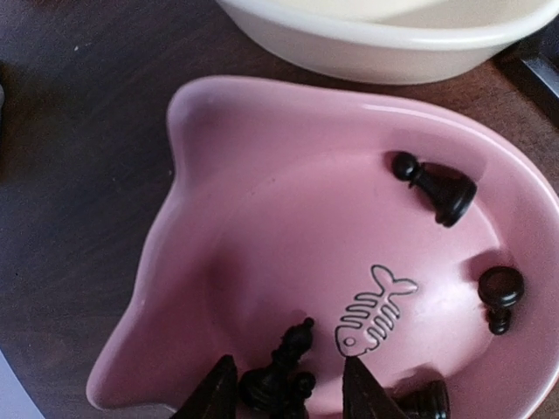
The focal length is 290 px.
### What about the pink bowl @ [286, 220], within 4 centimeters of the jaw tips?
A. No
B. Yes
A. No

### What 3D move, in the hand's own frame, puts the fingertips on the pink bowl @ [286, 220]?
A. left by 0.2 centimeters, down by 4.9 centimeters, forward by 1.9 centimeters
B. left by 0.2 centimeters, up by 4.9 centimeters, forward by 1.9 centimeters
B. left by 0.2 centimeters, up by 4.9 centimeters, forward by 1.9 centimeters

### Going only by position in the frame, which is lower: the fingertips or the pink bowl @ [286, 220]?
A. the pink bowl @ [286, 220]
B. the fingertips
B. the fingertips

